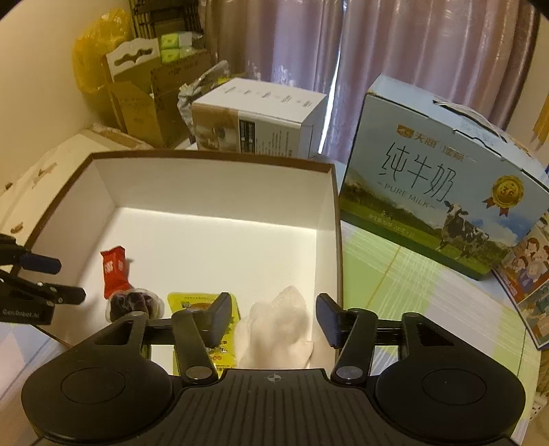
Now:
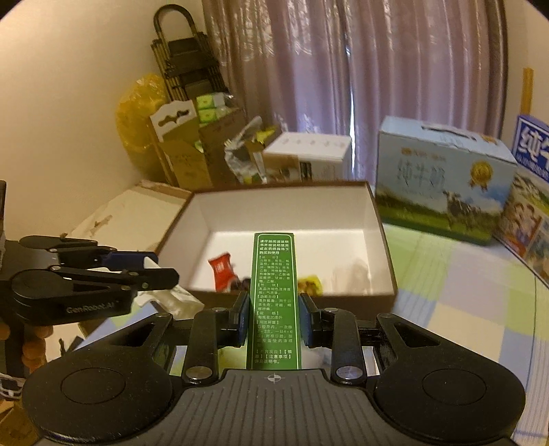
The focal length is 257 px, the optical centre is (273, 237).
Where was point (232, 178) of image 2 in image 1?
[183, 128]
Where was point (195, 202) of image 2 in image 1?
[93, 169]
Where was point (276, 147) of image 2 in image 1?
[213, 95]
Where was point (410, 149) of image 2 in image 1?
[412, 130]
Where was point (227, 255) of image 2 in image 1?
[120, 249]
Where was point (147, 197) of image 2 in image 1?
[94, 143]
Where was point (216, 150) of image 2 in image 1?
[169, 95]
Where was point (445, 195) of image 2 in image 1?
[446, 206]
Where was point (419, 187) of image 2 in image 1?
[412, 187]
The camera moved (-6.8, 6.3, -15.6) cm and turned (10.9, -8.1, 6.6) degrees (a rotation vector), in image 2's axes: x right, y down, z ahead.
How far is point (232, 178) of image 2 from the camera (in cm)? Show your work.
Same point in image 1: (183, 128)
Lens distortion: too large to triangulate
Estimated depth ≈ 135.0 cm
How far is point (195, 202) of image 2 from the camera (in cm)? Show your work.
Same point in image 1: (93, 169)
Lens distortion: too large to triangulate
Estimated depth ≈ 50.4 cm
